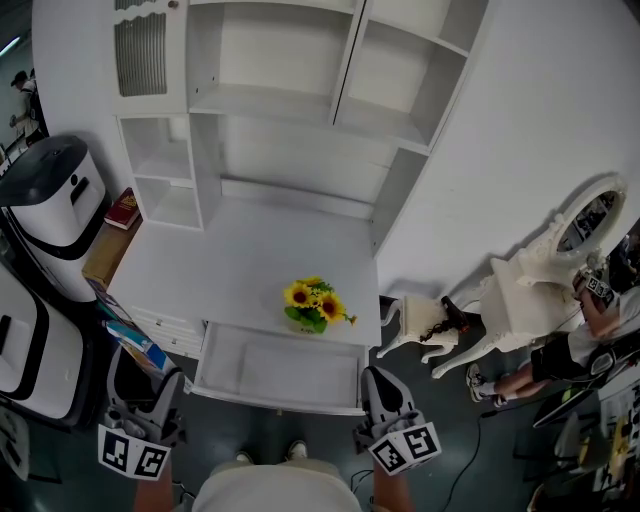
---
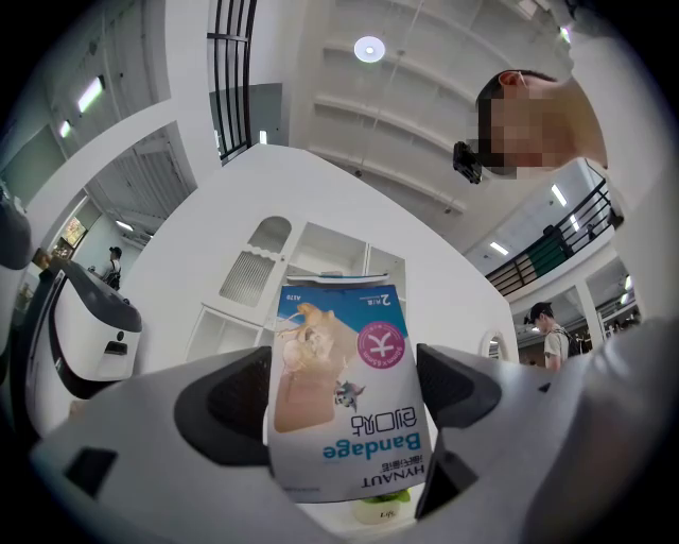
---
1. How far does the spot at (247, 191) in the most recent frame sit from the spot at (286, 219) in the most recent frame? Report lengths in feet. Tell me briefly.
Estimated: 2.8 ft.
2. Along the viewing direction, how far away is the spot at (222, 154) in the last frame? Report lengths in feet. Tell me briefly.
5.1 ft, roughly.
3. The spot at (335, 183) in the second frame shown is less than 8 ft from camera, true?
Yes
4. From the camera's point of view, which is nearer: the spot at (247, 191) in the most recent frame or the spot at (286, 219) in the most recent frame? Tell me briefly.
The closer one is the spot at (286, 219) in the most recent frame.
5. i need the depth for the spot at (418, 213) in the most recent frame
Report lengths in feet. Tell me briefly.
It's roughly 16.5 ft from the lens.
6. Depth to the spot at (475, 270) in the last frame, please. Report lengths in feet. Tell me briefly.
Close to 5.3 ft.
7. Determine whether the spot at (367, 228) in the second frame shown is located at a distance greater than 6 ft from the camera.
No
